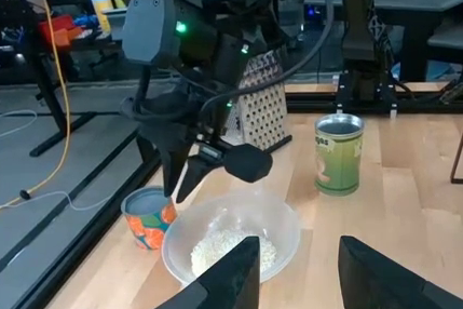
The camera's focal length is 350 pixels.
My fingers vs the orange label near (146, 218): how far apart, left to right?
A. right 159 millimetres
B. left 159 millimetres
B.
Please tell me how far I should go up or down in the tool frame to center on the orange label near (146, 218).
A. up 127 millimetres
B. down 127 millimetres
B.
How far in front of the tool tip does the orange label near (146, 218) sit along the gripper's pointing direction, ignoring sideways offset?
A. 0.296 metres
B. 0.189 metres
A.
